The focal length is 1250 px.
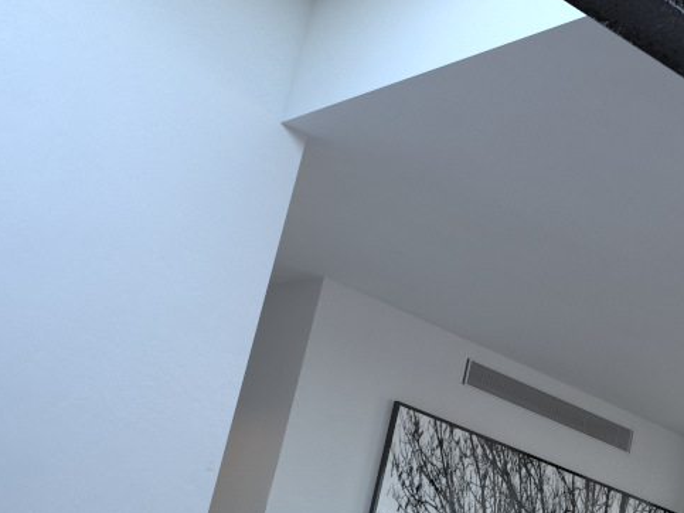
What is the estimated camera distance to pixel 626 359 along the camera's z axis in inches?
295

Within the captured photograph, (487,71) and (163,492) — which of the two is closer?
(487,71)

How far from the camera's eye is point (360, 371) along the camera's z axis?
742cm

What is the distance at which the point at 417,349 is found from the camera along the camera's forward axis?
7.69m

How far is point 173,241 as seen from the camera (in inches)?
194

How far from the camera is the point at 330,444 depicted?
285 inches

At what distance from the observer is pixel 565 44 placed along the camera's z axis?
412 cm

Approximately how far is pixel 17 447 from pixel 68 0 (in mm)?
1704

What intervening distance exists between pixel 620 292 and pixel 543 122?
1.90 metres

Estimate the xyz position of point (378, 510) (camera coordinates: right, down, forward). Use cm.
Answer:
(21, 148, 735)

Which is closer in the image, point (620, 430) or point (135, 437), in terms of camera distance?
point (135, 437)

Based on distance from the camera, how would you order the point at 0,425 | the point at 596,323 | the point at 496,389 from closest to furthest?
the point at 0,425 → the point at 596,323 → the point at 496,389

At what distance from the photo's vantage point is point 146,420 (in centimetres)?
477

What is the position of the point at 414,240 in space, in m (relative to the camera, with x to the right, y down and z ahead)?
(0.36, -0.08, 6.34)

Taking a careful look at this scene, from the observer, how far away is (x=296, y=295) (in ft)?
24.6

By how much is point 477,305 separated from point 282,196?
7.28 feet

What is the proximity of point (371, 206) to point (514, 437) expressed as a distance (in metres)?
2.67

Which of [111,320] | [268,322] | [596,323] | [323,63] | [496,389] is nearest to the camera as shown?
[111,320]

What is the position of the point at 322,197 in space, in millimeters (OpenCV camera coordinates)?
(-98, -283, 6055)

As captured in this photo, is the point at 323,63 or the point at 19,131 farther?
the point at 323,63

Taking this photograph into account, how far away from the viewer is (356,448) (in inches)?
289

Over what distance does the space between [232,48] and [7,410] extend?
1.76m

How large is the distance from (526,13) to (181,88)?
4.95 feet
